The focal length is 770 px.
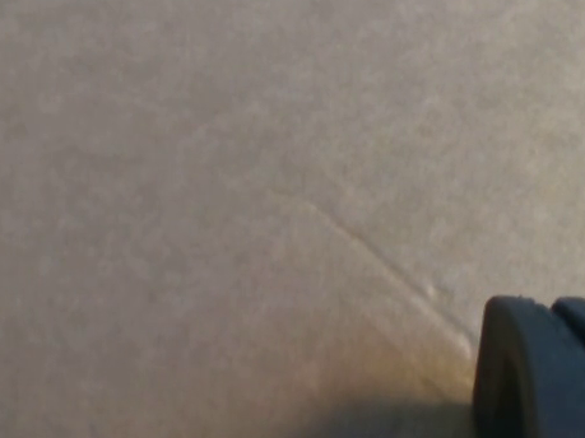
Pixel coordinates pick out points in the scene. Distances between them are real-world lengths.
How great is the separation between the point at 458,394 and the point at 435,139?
53mm

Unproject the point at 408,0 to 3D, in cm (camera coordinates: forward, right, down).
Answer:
(18.1, 2.7, -5.1)

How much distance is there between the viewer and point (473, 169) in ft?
0.510

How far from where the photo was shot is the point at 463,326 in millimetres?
137

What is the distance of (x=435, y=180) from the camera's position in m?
0.153

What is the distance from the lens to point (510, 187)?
154 mm

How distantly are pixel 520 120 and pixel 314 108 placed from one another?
1.68 inches

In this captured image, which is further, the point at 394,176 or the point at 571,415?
the point at 394,176

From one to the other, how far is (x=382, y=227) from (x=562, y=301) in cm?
3.7

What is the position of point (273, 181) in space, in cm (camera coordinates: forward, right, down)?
(15.1, -0.4, -0.7)

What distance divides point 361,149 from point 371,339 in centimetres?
4.1

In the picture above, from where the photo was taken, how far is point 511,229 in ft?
0.487

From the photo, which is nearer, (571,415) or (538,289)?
(571,415)

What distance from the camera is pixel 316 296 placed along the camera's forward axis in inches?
5.45

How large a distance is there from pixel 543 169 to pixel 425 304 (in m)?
0.040

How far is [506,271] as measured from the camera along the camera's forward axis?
143 millimetres

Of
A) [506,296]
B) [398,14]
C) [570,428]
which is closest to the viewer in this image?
[570,428]

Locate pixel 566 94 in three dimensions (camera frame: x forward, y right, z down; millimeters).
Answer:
(169, 58, -27)

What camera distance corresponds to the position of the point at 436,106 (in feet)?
0.538

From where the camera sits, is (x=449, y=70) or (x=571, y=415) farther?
(x=449, y=70)

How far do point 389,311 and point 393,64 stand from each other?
0.195 ft

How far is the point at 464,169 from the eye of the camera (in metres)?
0.155

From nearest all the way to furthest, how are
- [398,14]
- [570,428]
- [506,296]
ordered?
[570,428], [506,296], [398,14]
